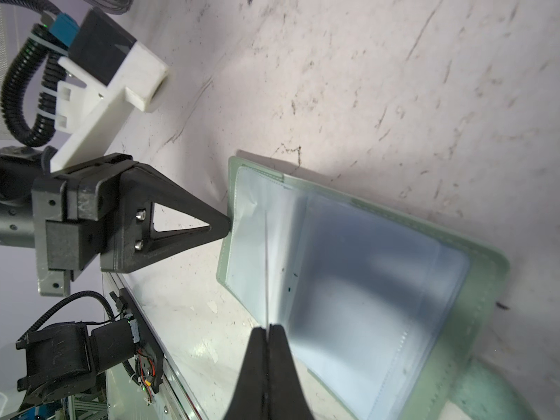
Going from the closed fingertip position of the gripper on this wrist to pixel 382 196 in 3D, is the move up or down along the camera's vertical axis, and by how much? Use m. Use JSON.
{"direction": "up", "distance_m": 0.055}

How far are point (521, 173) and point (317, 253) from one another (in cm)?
8.6

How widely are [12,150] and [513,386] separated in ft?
0.907

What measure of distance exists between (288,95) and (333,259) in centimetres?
9.3

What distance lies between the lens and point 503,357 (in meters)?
0.091

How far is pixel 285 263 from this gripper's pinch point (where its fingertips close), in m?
0.060

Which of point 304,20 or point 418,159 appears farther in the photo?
point 304,20

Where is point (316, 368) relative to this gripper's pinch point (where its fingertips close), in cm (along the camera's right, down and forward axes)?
(2.7, 3.9, 4.9)

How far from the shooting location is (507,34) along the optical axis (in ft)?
0.267

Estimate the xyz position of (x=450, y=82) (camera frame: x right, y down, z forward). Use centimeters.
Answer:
(6.4, -4.5, 9.2)

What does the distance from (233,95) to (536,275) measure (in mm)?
182

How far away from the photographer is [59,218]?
114 mm

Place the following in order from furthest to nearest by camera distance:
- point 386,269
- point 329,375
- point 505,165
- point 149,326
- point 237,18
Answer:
point 149,326 → point 237,18 → point 329,375 → point 386,269 → point 505,165

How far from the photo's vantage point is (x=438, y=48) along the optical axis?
0.307ft

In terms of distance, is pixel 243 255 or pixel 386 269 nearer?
pixel 386 269

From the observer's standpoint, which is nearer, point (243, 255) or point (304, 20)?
point (304, 20)

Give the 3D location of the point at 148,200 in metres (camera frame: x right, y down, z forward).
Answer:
(-0.087, -0.006, 0.151)

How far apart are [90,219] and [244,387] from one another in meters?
0.114

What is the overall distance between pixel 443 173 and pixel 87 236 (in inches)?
6.98

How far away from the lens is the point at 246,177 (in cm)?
16.8

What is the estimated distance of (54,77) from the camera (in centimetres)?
13.2

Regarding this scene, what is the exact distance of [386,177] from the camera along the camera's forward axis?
11.0cm

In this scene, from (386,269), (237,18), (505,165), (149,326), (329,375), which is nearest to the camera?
(505,165)

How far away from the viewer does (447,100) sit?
9.3 cm

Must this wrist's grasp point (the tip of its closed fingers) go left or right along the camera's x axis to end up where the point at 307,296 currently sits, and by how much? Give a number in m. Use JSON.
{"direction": "right", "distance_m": 0.022}

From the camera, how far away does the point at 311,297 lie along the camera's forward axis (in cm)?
14.2

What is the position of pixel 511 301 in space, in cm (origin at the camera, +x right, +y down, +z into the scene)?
(8.0, 3.0, 8.8)
